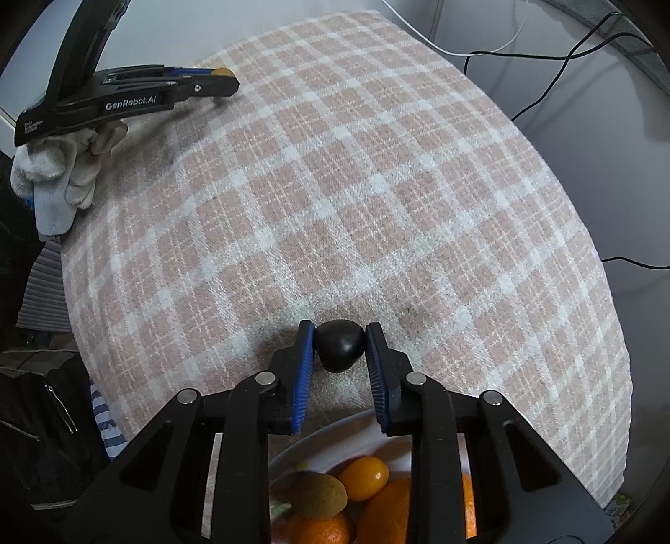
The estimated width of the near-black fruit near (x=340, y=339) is 23 millimetres.
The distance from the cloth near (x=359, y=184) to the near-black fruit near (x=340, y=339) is 96 millimetres.
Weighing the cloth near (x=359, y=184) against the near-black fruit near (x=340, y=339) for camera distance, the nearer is the near-black fruit.
